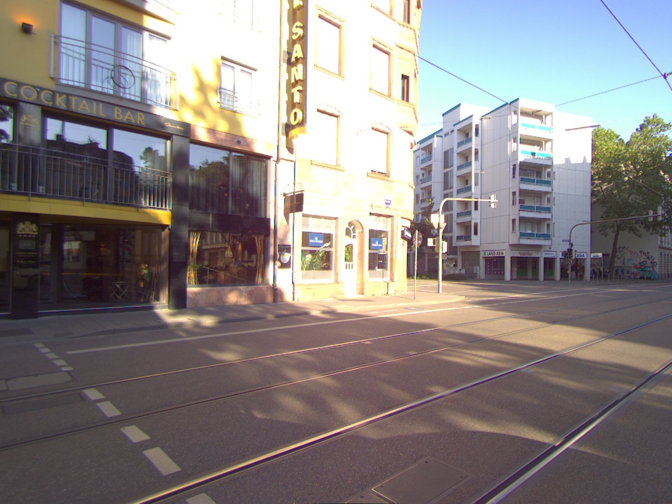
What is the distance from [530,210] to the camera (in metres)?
42.6

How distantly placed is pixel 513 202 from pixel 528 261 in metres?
10.7

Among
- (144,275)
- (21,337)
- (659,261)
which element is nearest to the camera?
(21,337)

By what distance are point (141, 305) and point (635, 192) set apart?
183 ft

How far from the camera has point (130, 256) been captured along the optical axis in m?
15.3

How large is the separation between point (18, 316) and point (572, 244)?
50076mm

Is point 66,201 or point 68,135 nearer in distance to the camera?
point 66,201

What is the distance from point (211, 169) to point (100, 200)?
3652 mm

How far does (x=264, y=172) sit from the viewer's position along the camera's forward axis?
48.6ft

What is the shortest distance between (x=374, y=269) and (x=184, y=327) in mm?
10359

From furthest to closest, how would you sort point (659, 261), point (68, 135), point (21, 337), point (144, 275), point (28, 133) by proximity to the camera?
point (659, 261) → point (144, 275) → point (68, 135) → point (28, 133) → point (21, 337)

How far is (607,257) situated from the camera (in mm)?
52450

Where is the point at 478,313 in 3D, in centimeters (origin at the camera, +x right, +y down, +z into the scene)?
(408, 170, 1160)

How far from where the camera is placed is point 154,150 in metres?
12.5

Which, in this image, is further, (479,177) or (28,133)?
(479,177)

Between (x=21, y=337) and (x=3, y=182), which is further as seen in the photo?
(x=3, y=182)

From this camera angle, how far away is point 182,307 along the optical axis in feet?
39.3

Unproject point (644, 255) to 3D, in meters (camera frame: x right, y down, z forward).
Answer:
(42.15, 0.49, 54.40)

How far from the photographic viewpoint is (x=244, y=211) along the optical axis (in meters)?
14.3

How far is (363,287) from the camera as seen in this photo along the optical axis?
58.0 ft

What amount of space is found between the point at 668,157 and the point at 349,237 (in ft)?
174

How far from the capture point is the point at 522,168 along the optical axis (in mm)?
44459

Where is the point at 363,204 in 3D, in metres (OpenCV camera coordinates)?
(1.19, -1.96, 17.71)
